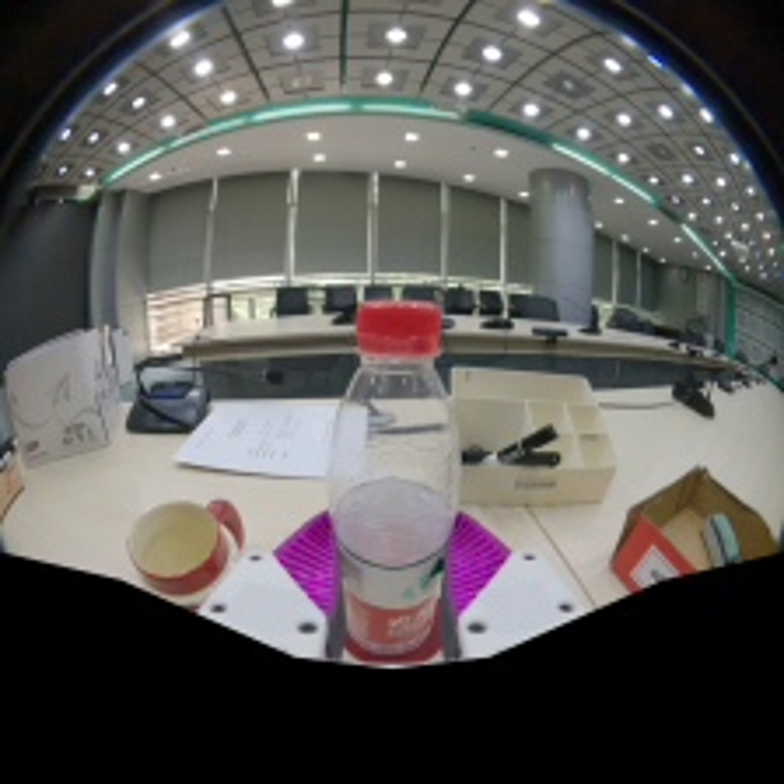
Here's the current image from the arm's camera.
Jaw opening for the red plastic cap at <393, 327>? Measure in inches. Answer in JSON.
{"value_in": 0.7}
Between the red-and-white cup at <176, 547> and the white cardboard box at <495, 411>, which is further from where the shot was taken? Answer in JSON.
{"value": "white cardboard box"}
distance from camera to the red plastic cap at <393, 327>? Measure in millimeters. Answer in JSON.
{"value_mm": 102}
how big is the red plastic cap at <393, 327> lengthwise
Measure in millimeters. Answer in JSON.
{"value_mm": 28}
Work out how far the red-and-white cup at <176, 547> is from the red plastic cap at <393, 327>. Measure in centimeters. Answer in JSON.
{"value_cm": 18.7}
